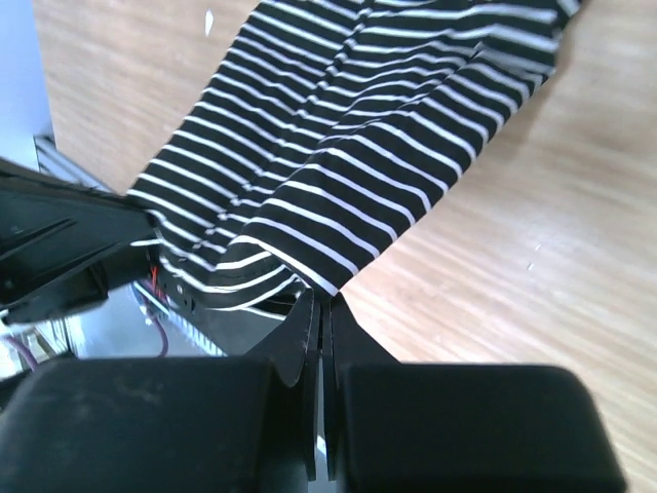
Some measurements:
Of the spot at (193, 20) and the spot at (454, 366), the one farther from the camera is the spot at (193, 20).
Measured from the camera, the spot at (556, 200) is 0.21 metres away.
Going straight from the spot at (193, 20) to the spot at (564, 149) covers 0.30 metres.
Relative to the camera, the spot at (564, 149) sits at a depth of 0.20 metres.
From where the picture was taken, the spot at (7, 328) is about 0.37 metres away.
